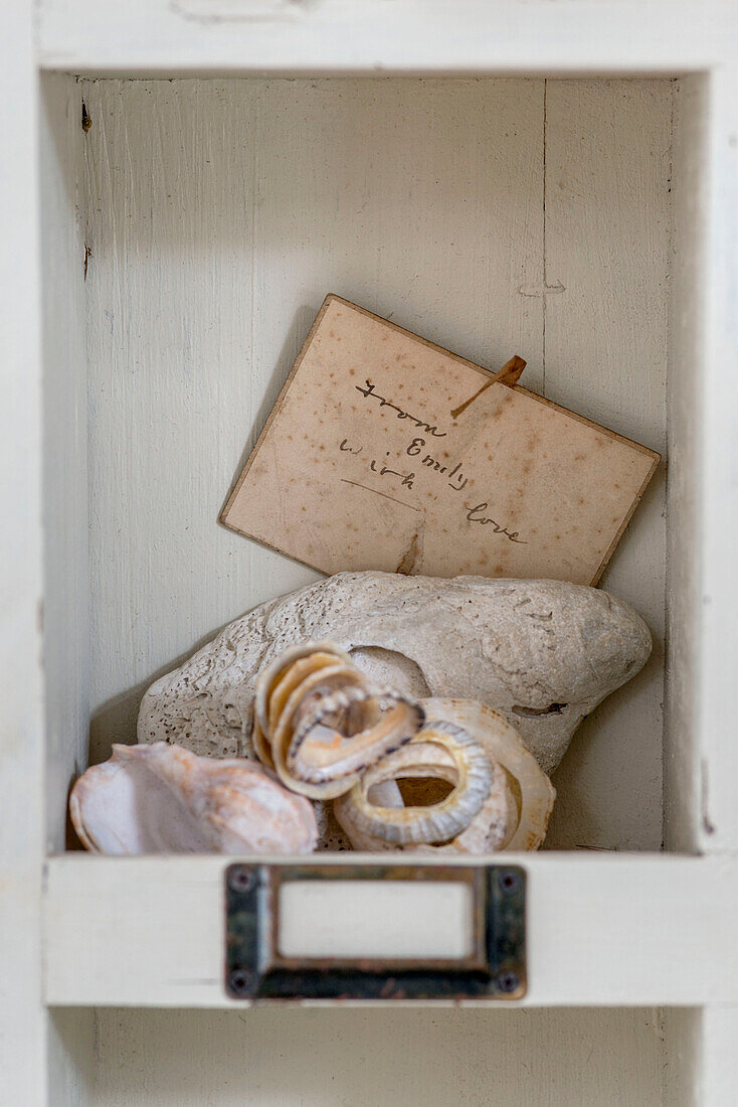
Which is largest, the handwritten gift tag or the cream colored shell near (187, 806)?
Answer:
handwritten gift tag
Give an estimate of the overall length of the metal label holder. Measure in centimetres. Leave out the unit.
Answer:
6.7
What does the spiral seashell near (426, 762) measure across, in centimetres? Leave out the unit.
Answer:
5.2
Not the length, the width: how wide is the cubby compartment near (413, 252), in centimetres? Leave out the unit.
Answer:
17.9
Pick the nearer of the handwritten gift tag and the metal label holder.
Answer:
metal label holder
